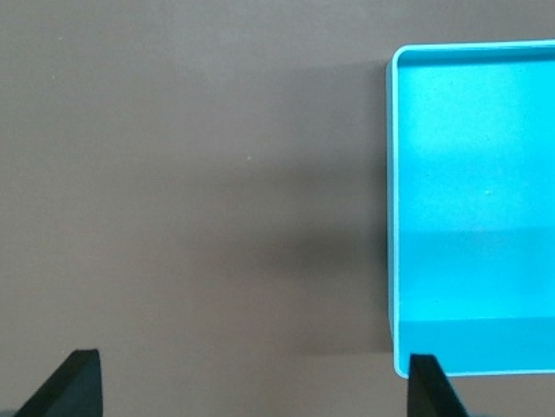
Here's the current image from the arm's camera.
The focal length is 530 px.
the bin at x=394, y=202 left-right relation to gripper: Right
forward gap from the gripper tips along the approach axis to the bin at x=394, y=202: 12.7 inches
